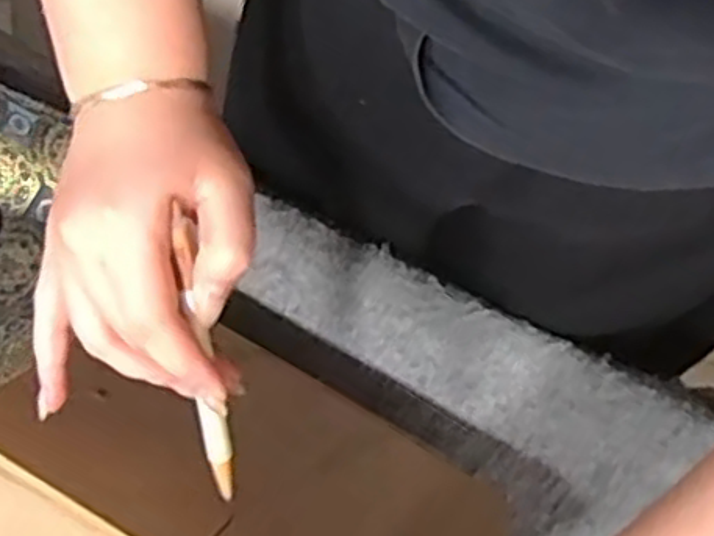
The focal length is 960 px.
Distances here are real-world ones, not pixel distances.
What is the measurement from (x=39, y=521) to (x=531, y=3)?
0.978 ft

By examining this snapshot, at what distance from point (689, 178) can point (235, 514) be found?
0.250 metres

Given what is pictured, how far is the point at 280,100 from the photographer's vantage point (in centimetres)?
58.2

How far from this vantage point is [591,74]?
34.1 centimetres

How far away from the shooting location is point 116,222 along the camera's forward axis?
37.6 cm

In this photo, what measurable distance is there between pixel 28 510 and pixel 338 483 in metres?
0.163

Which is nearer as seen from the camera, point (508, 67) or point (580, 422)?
point (508, 67)

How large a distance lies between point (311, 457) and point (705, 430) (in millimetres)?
292

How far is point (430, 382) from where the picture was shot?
2.161ft

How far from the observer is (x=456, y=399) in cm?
65.7

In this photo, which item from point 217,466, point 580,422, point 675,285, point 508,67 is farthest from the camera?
point 580,422

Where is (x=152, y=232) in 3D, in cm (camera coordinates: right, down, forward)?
(-8.3, -1.5, 38.0)

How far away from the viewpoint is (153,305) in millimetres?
381

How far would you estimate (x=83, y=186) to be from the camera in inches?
15.40

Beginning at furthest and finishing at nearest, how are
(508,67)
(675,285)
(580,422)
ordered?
(580,422) > (675,285) > (508,67)

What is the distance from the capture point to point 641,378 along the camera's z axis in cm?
67.1

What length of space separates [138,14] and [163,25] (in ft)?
0.040

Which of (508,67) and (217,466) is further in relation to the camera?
(217,466)

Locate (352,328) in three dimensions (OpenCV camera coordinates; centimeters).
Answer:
(-0.4, 4.2, 66.9)

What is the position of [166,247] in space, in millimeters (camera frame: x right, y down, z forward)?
(-78, -9, 385)

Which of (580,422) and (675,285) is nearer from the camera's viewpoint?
(675,285)

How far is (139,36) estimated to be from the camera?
405 mm

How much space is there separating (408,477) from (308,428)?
2.50 inches
